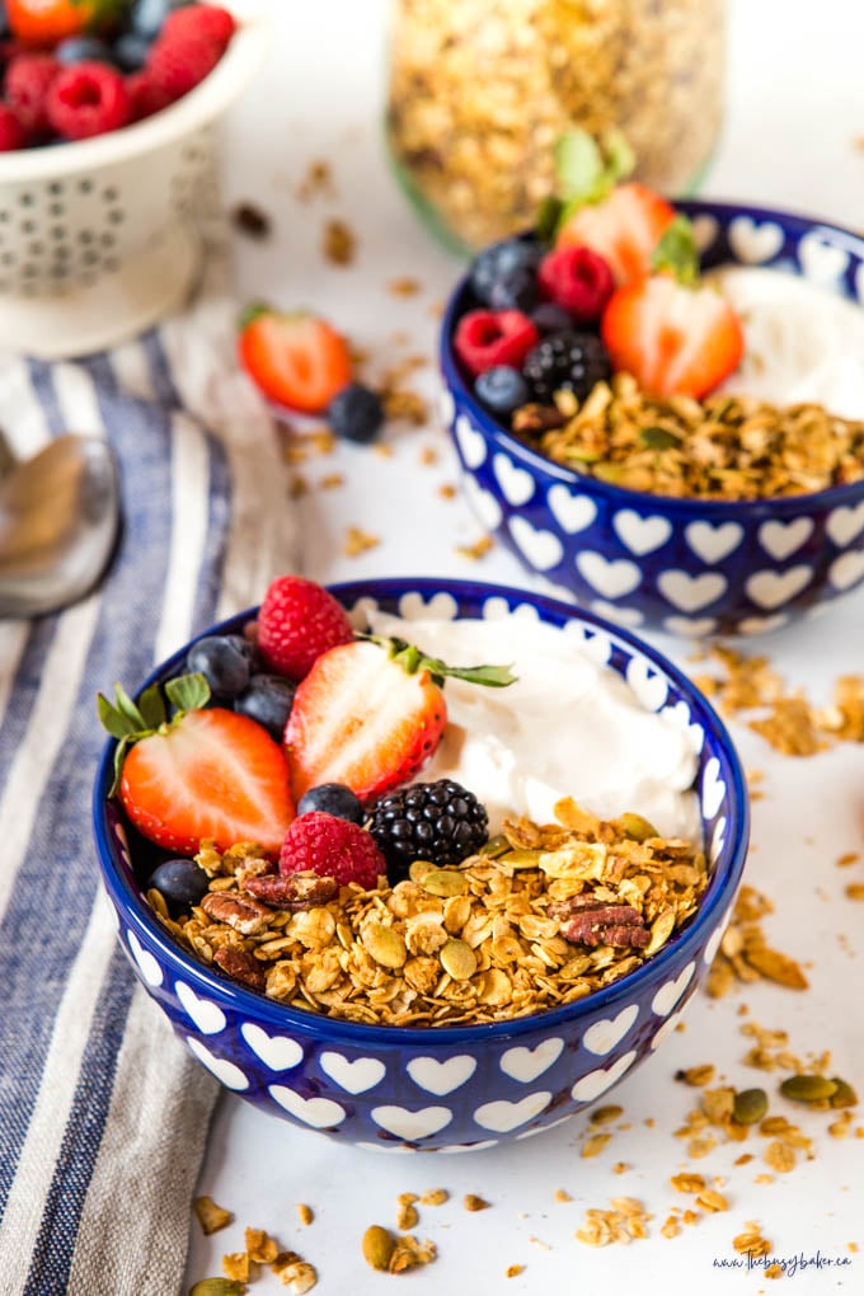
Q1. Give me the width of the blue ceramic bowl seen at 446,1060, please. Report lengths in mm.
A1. about 126mm

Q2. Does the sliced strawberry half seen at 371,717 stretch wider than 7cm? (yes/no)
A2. no

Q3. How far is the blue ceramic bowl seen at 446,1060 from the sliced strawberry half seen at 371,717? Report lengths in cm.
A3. about 9.7cm

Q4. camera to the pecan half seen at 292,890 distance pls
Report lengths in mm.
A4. about 516mm

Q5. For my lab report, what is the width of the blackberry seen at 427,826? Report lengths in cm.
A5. about 1.9cm

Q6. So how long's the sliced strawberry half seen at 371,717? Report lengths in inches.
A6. about 2.2in

